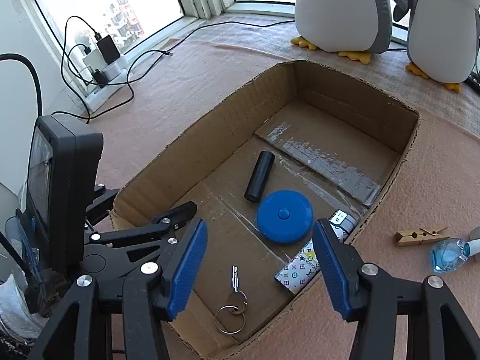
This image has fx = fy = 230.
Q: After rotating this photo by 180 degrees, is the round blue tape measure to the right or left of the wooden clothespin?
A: right
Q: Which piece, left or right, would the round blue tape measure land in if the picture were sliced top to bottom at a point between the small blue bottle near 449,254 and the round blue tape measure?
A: left
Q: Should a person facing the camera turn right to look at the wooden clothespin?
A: no
